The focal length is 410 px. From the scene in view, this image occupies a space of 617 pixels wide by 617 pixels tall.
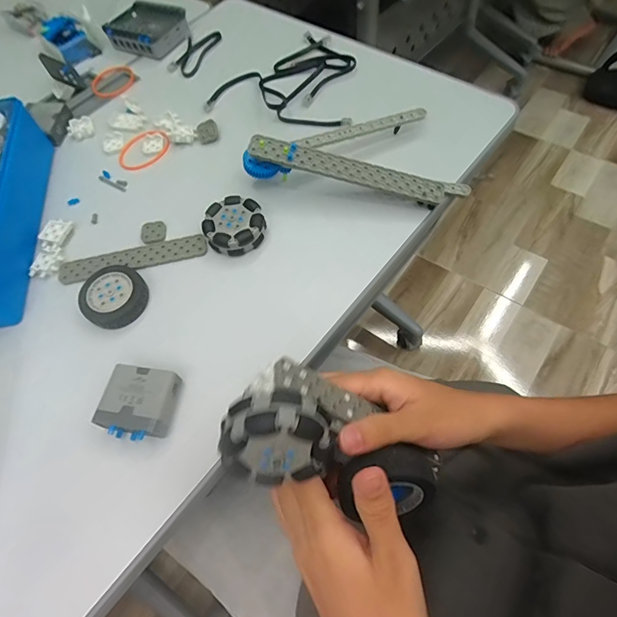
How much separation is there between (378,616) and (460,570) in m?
0.153

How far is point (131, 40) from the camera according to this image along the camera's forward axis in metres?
0.585

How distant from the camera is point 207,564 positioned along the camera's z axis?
428 millimetres

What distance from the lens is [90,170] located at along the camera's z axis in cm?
49.3

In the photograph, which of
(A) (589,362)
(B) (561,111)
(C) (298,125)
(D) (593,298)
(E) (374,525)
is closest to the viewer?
(E) (374,525)

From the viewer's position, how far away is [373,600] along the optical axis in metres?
0.205

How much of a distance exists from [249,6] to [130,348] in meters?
0.538

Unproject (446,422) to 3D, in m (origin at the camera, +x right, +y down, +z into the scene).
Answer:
(0.092, 0.076, 0.275)

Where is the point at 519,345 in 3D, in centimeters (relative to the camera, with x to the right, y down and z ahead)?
(51.4, 8.9, 100.6)

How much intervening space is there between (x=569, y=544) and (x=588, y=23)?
1.782 m

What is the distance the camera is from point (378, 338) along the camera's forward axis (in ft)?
3.685

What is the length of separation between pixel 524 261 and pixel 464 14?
30.08 inches

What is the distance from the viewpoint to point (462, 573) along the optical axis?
0.319 meters

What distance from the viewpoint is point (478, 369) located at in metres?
0.969

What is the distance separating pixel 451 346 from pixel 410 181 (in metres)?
0.672

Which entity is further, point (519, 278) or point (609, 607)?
point (519, 278)

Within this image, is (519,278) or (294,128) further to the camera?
(519,278)

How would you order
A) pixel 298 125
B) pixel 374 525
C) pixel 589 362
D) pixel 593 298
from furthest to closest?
pixel 593 298
pixel 589 362
pixel 298 125
pixel 374 525

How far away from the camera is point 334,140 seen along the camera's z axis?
17.71 inches

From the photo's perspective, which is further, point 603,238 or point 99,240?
point 603,238

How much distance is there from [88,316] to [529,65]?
1637mm

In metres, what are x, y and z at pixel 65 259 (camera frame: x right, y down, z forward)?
(-0.252, -0.051, 0.428)

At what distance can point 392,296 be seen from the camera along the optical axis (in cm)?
109.2
